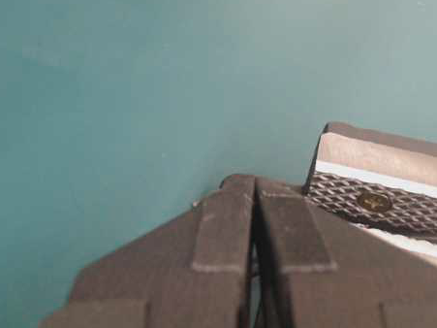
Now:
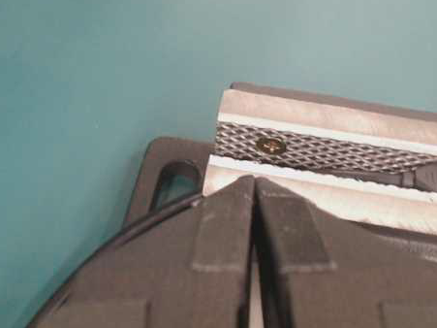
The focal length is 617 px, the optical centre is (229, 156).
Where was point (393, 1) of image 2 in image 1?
out of view
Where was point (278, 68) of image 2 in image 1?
[366, 100]
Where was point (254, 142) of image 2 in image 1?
[354, 196]
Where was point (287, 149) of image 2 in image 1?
[392, 208]
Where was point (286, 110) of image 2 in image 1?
[394, 161]
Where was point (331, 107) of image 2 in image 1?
out of view
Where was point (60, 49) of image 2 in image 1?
[127, 65]
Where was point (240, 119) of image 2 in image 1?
[342, 170]
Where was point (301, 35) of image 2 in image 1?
[392, 63]
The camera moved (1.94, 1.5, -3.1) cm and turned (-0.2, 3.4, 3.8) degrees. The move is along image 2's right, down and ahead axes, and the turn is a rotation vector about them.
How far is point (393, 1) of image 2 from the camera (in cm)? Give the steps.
Match in image 1: out of view, so can't triangulate
Estimated depth ≈ 36.5 cm
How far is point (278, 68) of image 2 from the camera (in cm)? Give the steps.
Match in image 1: (366, 100)
Lens distortion: small
Without the rotation = (366, 100) rotated by (0.2, -3.4, -3.8) degrees = (324, 91)
Disparity in x = 324 - 278 = 46 px
Pixels from centre = 324 - 229 = 95 px
Depth = (focal length · move right - pixels from centre · move ahead) / disparity = (617 · 1.94 - 95 · (-3.1)) / 46 = (1196.98 - (-294.5)) / 46 = 1491.48 / 46 = 32.4 cm
